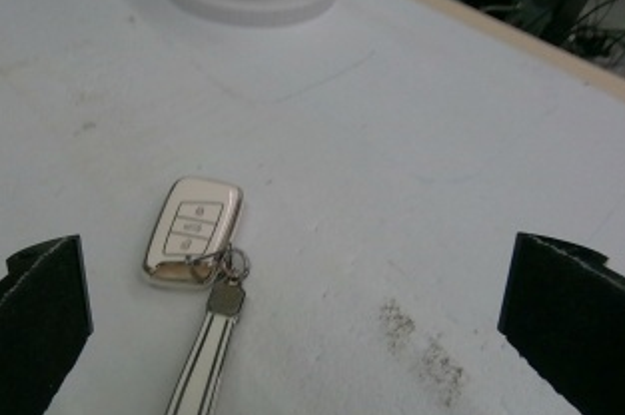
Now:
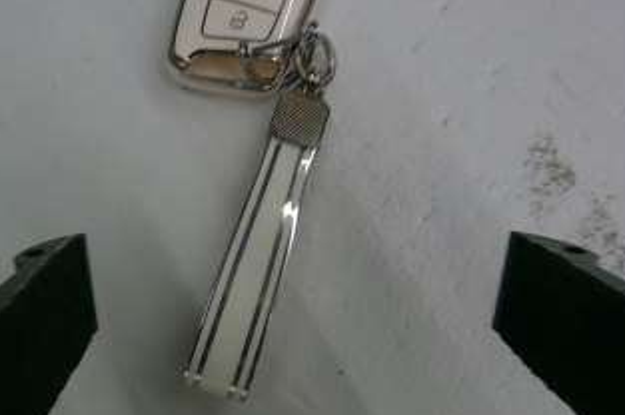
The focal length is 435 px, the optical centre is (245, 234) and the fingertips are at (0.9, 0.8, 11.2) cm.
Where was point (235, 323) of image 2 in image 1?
out of view
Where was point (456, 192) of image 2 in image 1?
[336, 340]
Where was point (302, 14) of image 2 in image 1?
[225, 238]
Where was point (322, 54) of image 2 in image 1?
[239, 260]
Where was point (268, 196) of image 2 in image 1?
[205, 348]
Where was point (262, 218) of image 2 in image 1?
[201, 361]
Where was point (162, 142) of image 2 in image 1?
[137, 320]
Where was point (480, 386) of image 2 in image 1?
out of view
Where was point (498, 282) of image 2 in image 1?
[373, 399]
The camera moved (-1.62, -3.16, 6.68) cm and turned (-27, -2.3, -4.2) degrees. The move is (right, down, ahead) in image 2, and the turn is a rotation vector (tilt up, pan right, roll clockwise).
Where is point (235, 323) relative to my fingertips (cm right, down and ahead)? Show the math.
Match in image 1: out of view, so can't triangulate
Estimated depth ≈ 11.7 cm
Right of the camera = (x − centre x) × depth / focal length = (235 − 245) × 11.7 / 435 = -0.3 cm
Down from the camera = (y − centre y) × depth / focal length = (323 − 234) × 11.7 / 435 = 2.4 cm
Offset = (right, down, depth) − fingertips = (-0.3, 2.4, 11.7) − (0.9, 0.8, 11.2) = (-1.2, 1.6, 0.5) cm
Would closing now pinch that exact spot? maybe
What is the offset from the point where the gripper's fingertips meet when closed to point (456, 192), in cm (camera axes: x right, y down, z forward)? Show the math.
Match in image 1: (336, 340)
Lens distortion: small
With the camera's turn undone = (336, 340) rotated by (27, 2.3, 4.2) degrees = (354, 138)
Parallax in x = 354 − 456 = -102 px
Pixels from centre = 354 − 245 = 109 px
Depth = (focal length × move right − pixels from centre × move ahead) / parallax = (435 × (-1.62) − 109 × 6.68) / (-102) = (-704.7 − 728.12) / (-102) = -1432.82 / (-102) = 14.0 cm
Right of the camera = (x − centre x) × depth / focal length = (456 − 245) × 14.0 / 435 = 6.8 cm
Down from the camera = (y − centre y) × depth / focal length = (192 − 234) × 14.0 / 435 = -1.4 cm
Offset = (right, down, depth) − fingertips = (6.8, -1.4, 14.0) − (0.9, 0.8, 11.2) = (5.9, -2.2, 2.8) cm
Would closing now pinch that exact spot? no
